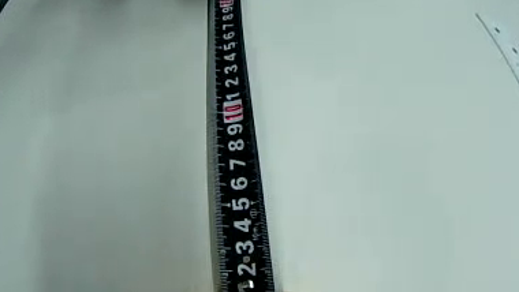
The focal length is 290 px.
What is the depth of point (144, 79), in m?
0.169
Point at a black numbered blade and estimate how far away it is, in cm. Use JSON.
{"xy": [246, 287], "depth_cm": 11.3}
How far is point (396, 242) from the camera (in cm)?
14.1
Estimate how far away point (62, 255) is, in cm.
12.5
